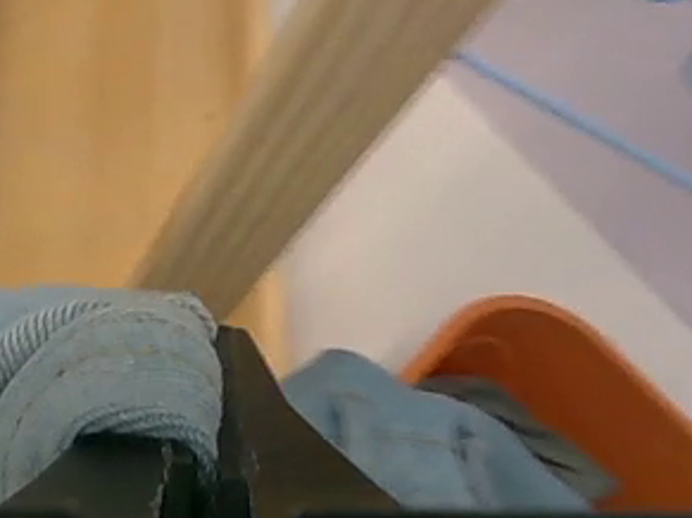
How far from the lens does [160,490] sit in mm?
81

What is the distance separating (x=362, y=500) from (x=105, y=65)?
0.678 m

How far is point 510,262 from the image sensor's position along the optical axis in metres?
0.803

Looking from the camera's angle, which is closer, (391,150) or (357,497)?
(357,497)

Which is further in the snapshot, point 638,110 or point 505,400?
point 638,110

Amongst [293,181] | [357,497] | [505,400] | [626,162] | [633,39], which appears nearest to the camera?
[357,497]

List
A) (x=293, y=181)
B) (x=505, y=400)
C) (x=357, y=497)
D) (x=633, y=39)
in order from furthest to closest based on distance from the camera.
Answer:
(x=633, y=39) → (x=505, y=400) → (x=293, y=181) → (x=357, y=497)

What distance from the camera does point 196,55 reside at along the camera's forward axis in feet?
2.461

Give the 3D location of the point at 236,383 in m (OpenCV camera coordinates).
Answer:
(-0.013, 0.015, 0.113)

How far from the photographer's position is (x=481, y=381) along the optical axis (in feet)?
1.980

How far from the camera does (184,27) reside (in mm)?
758

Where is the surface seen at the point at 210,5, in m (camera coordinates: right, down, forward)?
(-0.116, -0.217, 0.781)

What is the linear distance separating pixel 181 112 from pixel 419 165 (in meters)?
0.214

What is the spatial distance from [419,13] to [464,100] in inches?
24.55

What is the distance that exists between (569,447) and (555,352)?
2.87 inches

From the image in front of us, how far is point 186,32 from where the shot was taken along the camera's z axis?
2.487 ft

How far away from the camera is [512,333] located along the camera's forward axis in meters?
0.581

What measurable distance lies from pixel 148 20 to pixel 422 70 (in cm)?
51.9

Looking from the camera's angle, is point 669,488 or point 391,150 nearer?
point 669,488

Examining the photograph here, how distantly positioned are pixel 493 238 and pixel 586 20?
19.0cm

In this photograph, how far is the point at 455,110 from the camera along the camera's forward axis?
86.0cm

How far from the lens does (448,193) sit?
80.9cm

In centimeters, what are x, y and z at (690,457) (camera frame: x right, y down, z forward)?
(20.3, 11.8, 59.1)
